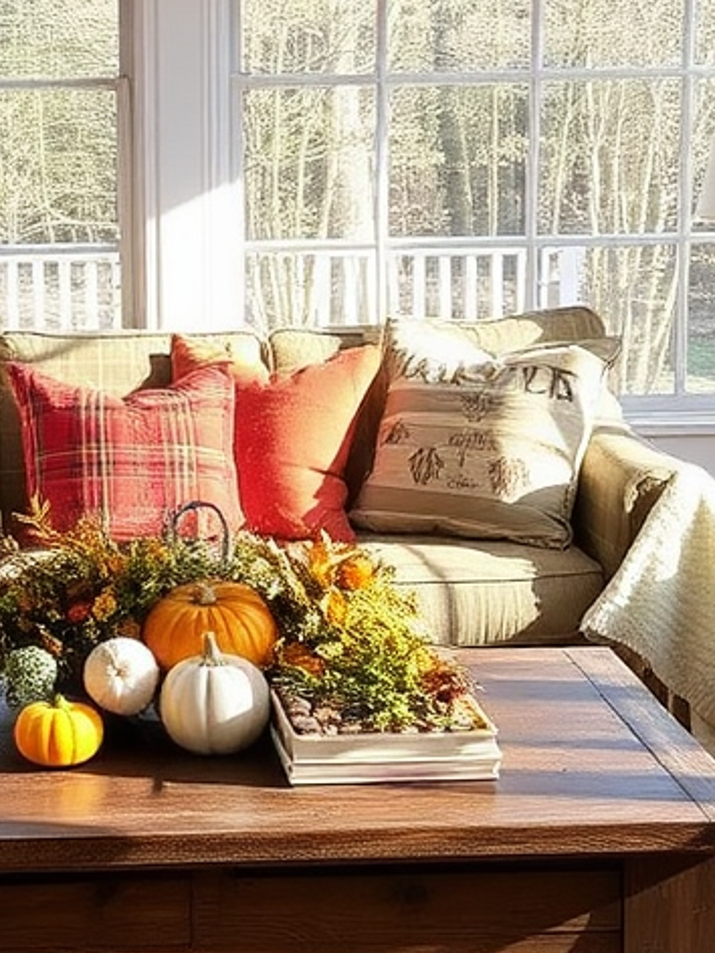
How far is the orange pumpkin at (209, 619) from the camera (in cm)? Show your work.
Edge pixels: (141, 631), (277, 629)
Real span ≈ 19.7 cm
Span in pixels = sqrt((277 - 141)^2 + (631 - 629)^2) = 136 px
Focal length ≈ 2510 px
Distance = focal length * real span / span in pixels = 2510 * 19.7 / 136 = 363.6 cm
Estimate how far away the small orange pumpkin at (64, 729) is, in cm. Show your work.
Edge pixels: (12, 733), (105, 733)
Real span ≈ 12.6 cm
Span in pixels = 105 - 12 = 93 px
Distance = focal length * real span / span in pixels = 2510 * 12.6 / 93 = 340.1 cm
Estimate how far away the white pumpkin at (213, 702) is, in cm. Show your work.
Edge pixels: (209, 631), (209, 756)
Real span ≈ 17.3 cm
Span in pixels = 756 - 631 = 125 px
Distance = focal length * real span / span in pixels = 2510 * 17.3 / 125 = 347.4 cm
